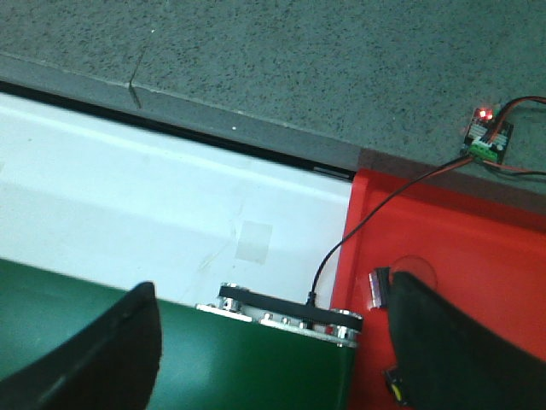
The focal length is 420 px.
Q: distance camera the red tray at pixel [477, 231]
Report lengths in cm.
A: about 43.1 cm
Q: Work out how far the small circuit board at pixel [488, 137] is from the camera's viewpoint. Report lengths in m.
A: about 0.348 m
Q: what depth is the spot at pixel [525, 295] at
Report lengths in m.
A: about 0.412 m
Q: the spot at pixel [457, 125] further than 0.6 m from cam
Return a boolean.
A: false
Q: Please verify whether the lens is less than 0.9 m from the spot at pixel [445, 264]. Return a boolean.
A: true
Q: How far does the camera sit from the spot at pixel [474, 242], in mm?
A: about 428 mm
